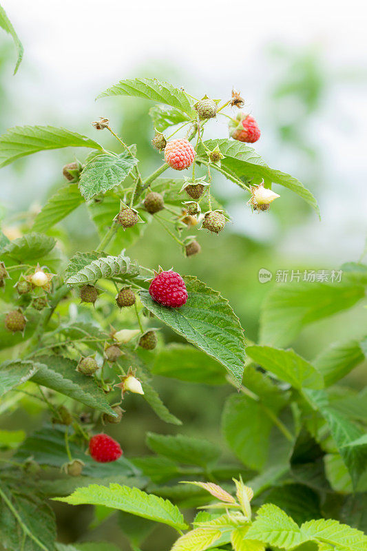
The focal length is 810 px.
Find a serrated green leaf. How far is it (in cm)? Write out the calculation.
Pixel: (129, 503)
Opposite edges: (54, 498), (181, 514)
Size in the image = √((181 - 54)² + (514 - 498)²) = 128 px
True size ≈ 6.3 cm
Depth = focal length × true size / size in the image = 810 × 6.3 / 128 = 39.9 cm
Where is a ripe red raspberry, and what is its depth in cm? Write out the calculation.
Pixel: (169, 289)
Opposite edges: (154, 277), (185, 302)
Size in the image = √((185 - 154)² + (302 - 277)²) = 40 px
True size ≈ 2.0 cm
Depth = focal length × true size / size in the image = 810 × 2.0 / 40 = 40.5 cm
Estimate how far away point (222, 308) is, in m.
0.412
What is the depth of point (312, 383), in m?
0.499
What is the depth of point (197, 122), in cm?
40.3
